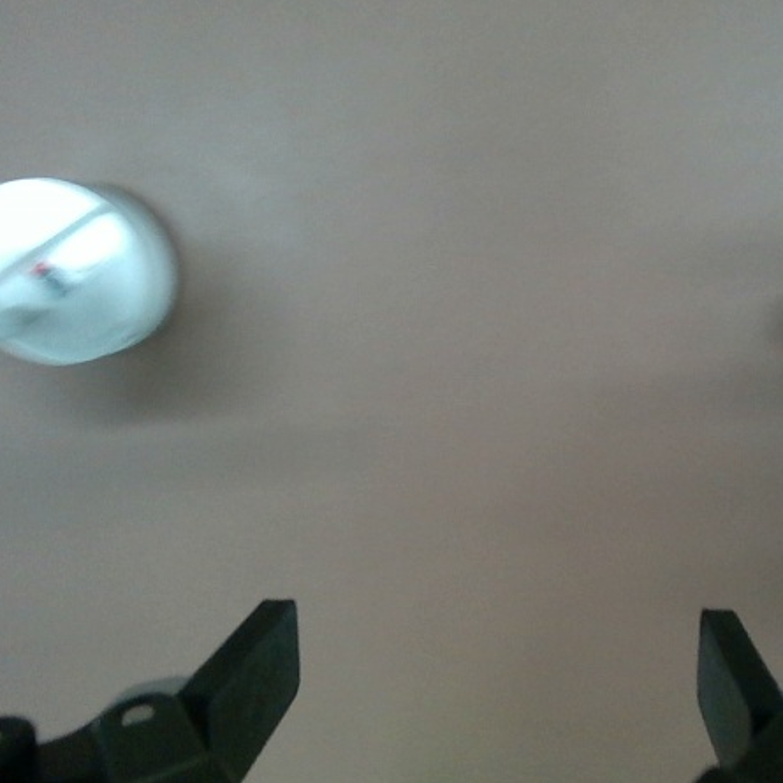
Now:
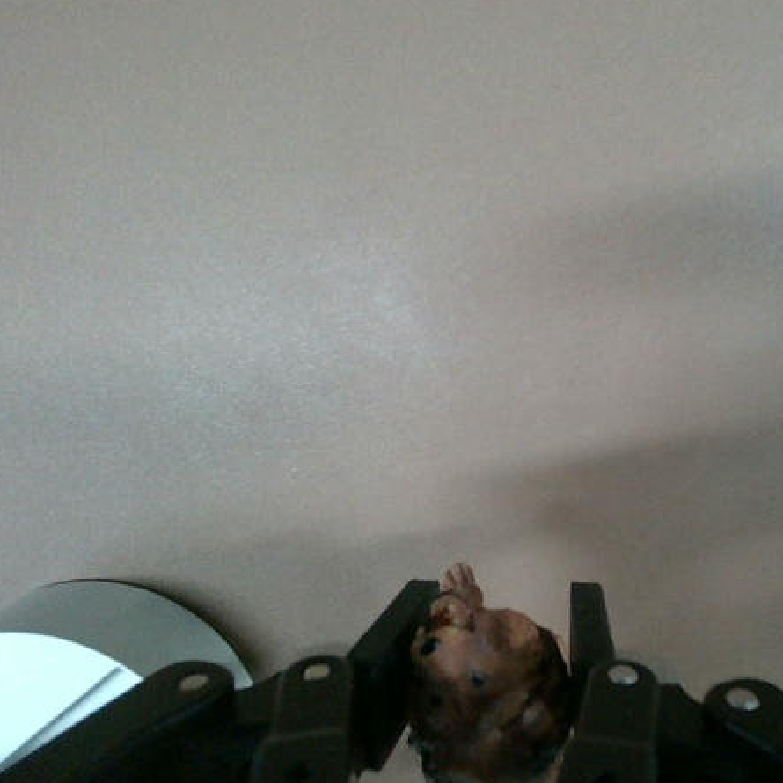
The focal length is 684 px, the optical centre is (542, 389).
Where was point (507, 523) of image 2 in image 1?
[310, 178]
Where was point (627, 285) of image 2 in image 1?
[378, 60]
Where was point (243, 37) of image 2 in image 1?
out of view
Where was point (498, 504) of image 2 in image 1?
[306, 167]
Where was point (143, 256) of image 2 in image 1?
[130, 5]
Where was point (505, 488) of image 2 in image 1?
[310, 159]
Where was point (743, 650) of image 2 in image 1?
[424, 262]
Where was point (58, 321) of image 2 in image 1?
[82, 33]
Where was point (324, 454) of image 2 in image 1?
[219, 128]
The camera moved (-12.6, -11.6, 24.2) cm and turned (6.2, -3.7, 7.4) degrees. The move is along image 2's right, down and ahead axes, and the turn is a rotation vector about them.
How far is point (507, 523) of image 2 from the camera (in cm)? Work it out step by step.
In image 1: (310, 178)
Lens distortion: small
Corrected for the turn = (310, 178) rotated by (-6.2, 3.7, -7.4) degrees = (344, 287)
Shift in y = 287 - 523 = -236 px
Pixels from centre = 287 - 389 = -102 px
Depth = (focal length · move down - pixels from centre · move ahead) / shift = (684 · (-11.6) - (-102) · 24.2) / (-236) = (-7934.4 - (-2468.4)) / (-236) = -5466 / (-236) = 23.2 cm
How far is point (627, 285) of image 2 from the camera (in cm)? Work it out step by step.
In image 1: (378, 60)
Lens distortion: small
Corrected for the turn = (378, 60) rotated by (-6.2, 3.7, -7.4) degrees = (396, 170)
Shift in x = 396 - 627 = -231 px
Pixels from centre = 396 - 542 = -146 px
Depth = (focal length · move right - pixels from centre · move ahead) / shift = (684 · (-12.6) - (-146) · 24.2) / (-231) = (-8618.4 - (-3533.2)) / (-231) = -5085.2 / (-231) = 22.0 cm
